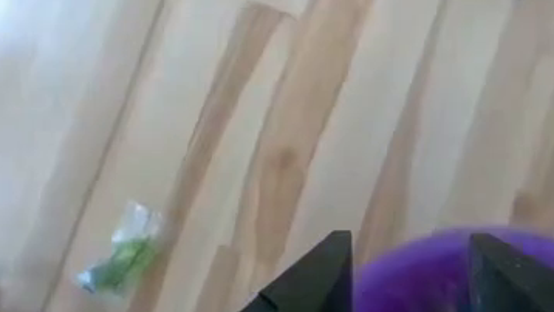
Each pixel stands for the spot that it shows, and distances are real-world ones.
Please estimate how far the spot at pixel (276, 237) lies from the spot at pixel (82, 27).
around 0.206 metres
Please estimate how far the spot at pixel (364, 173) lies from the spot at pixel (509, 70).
around 0.119 metres
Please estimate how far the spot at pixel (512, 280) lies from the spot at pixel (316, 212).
around 0.261 metres
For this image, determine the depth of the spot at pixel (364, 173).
around 0.330 metres
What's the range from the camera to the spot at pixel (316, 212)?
around 0.335 metres
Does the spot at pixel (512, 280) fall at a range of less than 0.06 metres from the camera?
no
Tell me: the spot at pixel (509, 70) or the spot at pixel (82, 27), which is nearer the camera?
the spot at pixel (509, 70)
